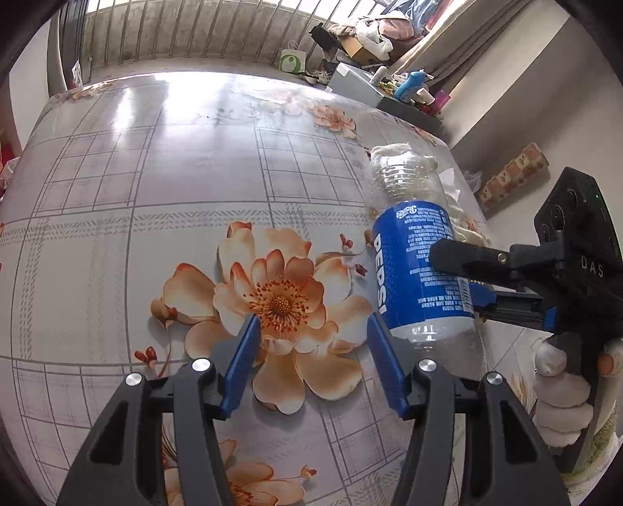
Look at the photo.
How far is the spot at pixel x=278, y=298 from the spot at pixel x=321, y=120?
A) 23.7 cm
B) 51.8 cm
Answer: A
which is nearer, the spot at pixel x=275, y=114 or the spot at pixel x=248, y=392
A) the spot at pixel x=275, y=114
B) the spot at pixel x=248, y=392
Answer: B
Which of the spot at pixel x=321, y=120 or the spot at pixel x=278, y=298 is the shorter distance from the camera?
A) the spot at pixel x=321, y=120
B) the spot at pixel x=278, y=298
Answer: B
